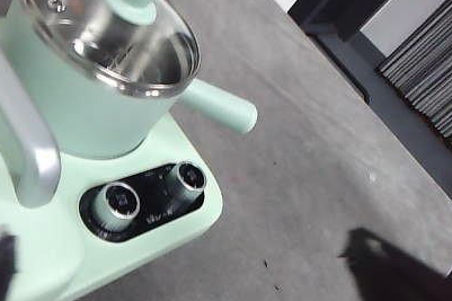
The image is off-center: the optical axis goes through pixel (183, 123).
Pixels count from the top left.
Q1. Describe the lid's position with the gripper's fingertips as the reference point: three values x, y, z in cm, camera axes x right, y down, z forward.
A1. (-6.6, -11.8, 27.8)

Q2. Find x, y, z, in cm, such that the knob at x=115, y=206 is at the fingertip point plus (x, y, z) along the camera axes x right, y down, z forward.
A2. (-5.2, 3.3, 25.9)

